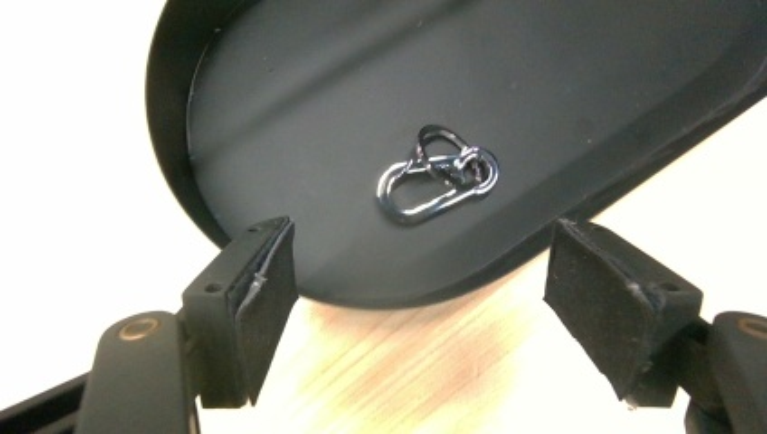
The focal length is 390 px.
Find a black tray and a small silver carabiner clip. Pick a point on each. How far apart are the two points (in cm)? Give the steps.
Black tray: at (299, 87), depth ≈ 15.9 cm
Small silver carabiner clip: at (463, 170), depth ≈ 15.8 cm
Difference across the image ≈ 7.5 cm
Depth difference = 15.9 - 15.8 = 0.1 cm
Distance = √(difference across the image² + depth difference²) = √(7.5² + 0.1²) = 7.5 cm
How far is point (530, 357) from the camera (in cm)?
15.0
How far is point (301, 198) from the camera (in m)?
0.152
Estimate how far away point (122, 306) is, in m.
0.141
